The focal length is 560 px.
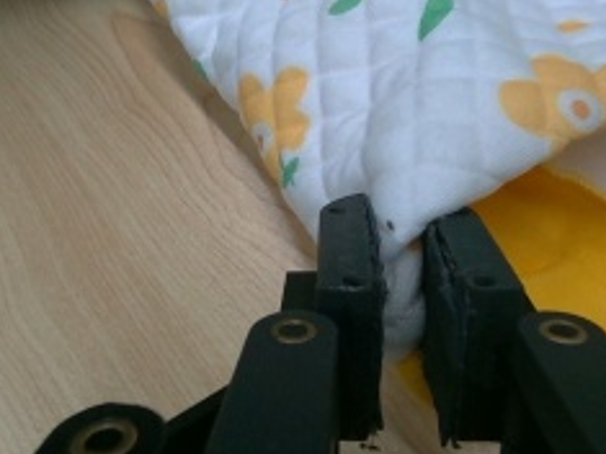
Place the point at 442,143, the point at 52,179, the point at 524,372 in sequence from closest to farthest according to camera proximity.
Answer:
the point at 524,372 < the point at 442,143 < the point at 52,179

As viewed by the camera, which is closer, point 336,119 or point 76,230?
point 336,119

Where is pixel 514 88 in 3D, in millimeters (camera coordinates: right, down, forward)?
(34, -22, 87)

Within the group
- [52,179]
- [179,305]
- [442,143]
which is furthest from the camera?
[52,179]

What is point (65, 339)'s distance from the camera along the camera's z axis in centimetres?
14.3

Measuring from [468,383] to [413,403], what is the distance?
43 millimetres

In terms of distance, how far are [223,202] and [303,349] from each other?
9.3 centimetres

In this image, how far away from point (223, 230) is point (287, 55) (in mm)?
51

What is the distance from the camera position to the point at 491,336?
0.071 meters

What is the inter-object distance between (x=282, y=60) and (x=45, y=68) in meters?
0.111

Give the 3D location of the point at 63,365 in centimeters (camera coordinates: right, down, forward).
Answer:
(-5.7, 3.3, 14.0)

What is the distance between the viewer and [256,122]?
121 mm

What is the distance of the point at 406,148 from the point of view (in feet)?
0.289

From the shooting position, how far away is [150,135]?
6.64 inches

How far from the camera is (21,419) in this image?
0.136m

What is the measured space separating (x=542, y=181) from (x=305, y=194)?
5.4 cm

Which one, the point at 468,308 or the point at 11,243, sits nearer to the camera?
the point at 468,308

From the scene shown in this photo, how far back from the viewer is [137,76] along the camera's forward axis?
182mm

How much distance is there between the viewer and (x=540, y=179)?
0.118 metres

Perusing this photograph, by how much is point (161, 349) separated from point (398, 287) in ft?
0.234

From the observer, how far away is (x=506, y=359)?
7.1 cm

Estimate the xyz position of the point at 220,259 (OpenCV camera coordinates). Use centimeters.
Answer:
(-2.1, 0.8, 14.5)
